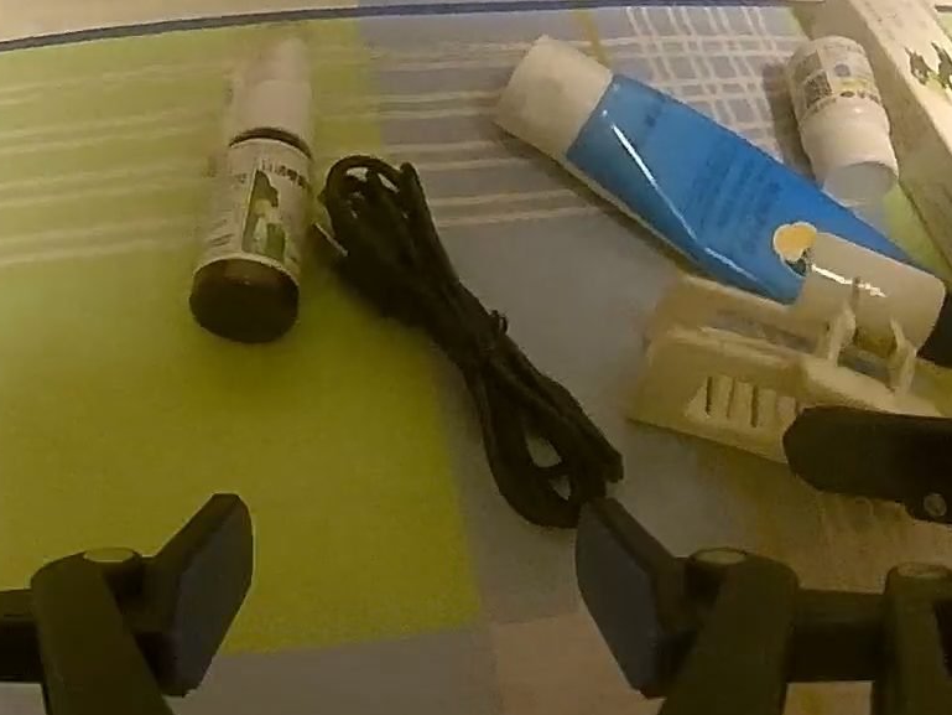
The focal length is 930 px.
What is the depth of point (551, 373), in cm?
21.6
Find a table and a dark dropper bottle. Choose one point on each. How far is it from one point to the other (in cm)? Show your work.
Table: pixel (45, 200), depth: about 22.4 cm
Dark dropper bottle: pixel (261, 224), depth: about 20.0 cm
Difference across the image: about 6.2 cm
Depth difference = 22.4 - 20.0 = 2.4 cm
Total distance = sqrt(difference across the image^2 + depth difference^2) = sqrt(6.2^2 + 2.4^2) = 6.6 cm
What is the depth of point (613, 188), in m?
0.227
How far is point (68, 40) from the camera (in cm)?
24.9
